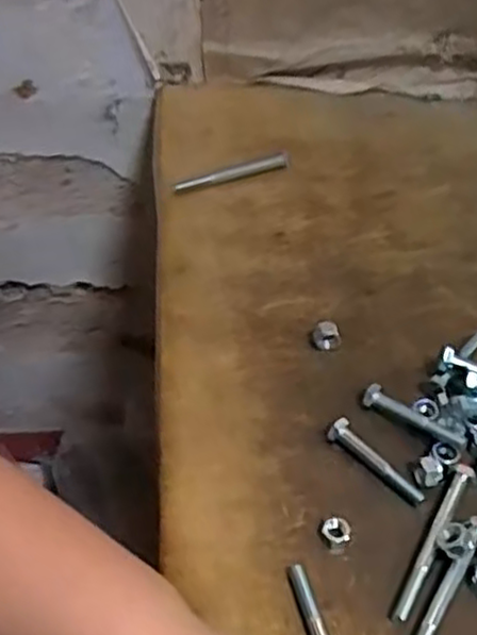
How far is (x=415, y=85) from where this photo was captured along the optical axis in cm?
78.9

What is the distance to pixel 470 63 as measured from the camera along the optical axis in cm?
77.5

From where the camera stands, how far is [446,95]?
0.80 meters

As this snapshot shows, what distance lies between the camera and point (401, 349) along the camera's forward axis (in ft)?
1.77

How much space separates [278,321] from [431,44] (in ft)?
1.23

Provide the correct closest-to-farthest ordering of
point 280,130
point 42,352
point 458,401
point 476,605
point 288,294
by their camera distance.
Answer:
point 476,605, point 458,401, point 288,294, point 280,130, point 42,352

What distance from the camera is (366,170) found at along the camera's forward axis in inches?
26.97

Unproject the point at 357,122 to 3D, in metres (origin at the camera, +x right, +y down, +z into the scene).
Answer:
(0.115, -0.187, 0.748)

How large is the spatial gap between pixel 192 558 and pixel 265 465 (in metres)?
0.08

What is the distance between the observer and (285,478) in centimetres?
46.2

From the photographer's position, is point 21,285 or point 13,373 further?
point 13,373

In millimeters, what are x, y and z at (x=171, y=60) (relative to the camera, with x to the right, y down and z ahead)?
(-63, -248, 765)

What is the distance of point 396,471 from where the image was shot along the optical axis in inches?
18.09

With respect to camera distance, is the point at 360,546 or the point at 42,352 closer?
the point at 360,546

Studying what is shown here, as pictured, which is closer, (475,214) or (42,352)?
(475,214)

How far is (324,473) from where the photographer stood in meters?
0.46

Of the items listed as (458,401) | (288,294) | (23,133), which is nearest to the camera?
(458,401)

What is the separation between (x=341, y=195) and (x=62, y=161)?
330 mm

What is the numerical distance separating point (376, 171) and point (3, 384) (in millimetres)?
647

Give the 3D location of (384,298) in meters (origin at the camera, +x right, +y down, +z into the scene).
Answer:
(0.111, -0.014, 0.577)

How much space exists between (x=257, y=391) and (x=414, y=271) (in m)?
0.17

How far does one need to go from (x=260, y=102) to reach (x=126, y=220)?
23.8 centimetres

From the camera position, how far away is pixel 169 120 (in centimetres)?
72.3
